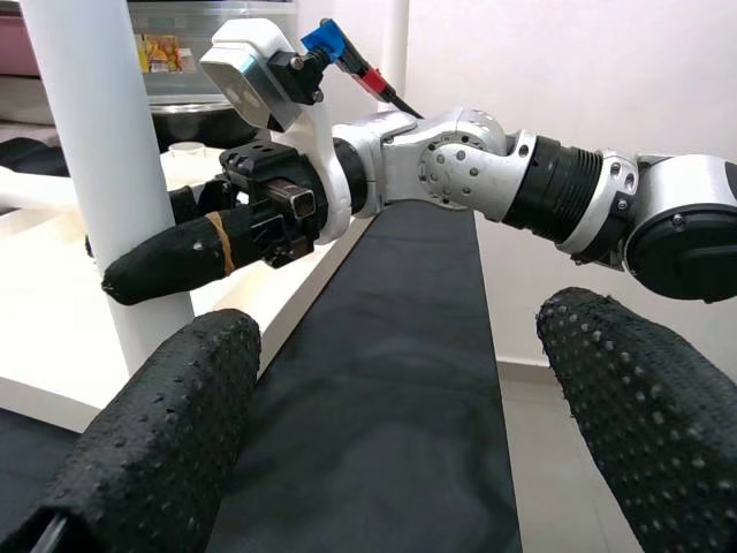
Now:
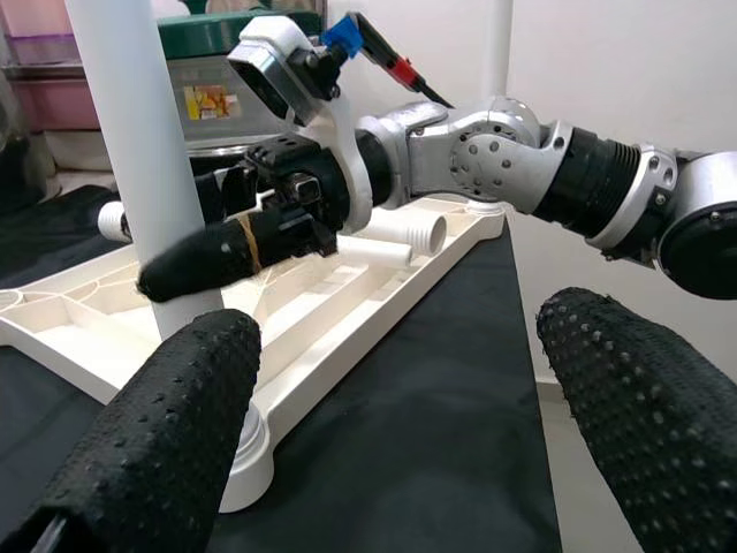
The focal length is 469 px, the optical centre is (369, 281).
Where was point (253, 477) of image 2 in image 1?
hidden
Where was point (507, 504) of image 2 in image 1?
[466, 484]
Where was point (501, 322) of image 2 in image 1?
[463, 300]
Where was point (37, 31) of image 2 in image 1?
out of view
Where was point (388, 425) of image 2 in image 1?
[347, 404]
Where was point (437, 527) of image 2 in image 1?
[395, 509]
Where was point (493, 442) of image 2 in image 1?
[453, 422]
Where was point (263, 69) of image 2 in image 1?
moved
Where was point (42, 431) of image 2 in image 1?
out of view
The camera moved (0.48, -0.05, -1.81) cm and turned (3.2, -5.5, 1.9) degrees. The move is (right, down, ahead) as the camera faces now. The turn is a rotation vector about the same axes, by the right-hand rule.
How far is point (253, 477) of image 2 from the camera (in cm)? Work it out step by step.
Same point in image 1: hidden, so can't triangulate
Depth ~ 28.0 cm
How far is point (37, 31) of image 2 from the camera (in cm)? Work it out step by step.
Same point in image 1: out of view, so can't triangulate
Depth ~ 84.0 cm
